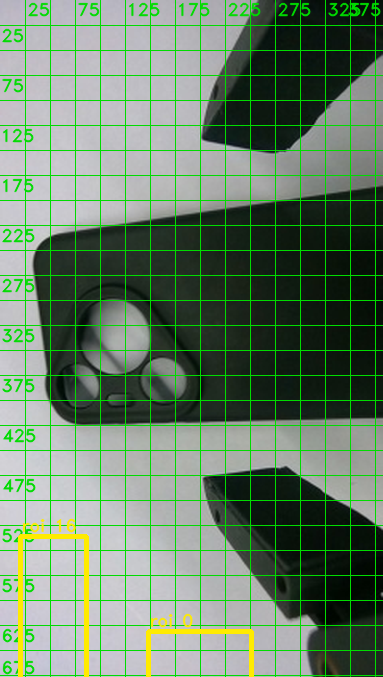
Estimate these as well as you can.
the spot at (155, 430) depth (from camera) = 148 millimetres
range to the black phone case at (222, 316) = 129 millimetres
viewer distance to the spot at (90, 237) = 137 millimetres
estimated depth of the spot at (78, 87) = 138 millimetres
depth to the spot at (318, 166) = 122 millimetres
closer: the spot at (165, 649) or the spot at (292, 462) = the spot at (292, 462)
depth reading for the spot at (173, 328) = 133 millimetres
